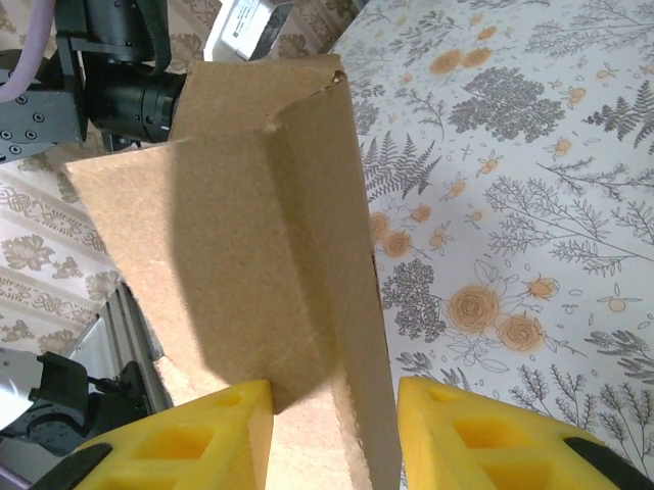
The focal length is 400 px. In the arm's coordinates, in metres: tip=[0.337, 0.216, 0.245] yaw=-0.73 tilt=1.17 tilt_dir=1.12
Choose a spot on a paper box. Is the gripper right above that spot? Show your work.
Paper box: pixel (232, 225)
Going straight down, the gripper lands at: (335, 396)
Error right in the image ≈ 0.006 m (as if seen from straight overhead; perspective puts the point's pixel left of the landing spot)
Error up in the image ≈ 0.022 m
Image right, in the arm's axes = (cos(yaw), sin(yaw)) = (cos(-0.73), sin(-0.73)) = (0.745, -0.667)
Image up, in the arm's axes = (-sin(yaw), cos(yaw)) = (0.667, 0.745)
Move = error right × image right + error up × image up = 0.006 × (0.745, -0.667) + 0.022 × (0.667, 0.745) = (0.019, 0.012) m
Goal = tip + move = (0.337, 0.216) + (0.019, 0.012) = (0.356, 0.228) m
Distance to move = √(0.019² + 0.012²) = 0.022 m
Lined up (within 0.02 m)? 0.022 ≥ 0.02, so no
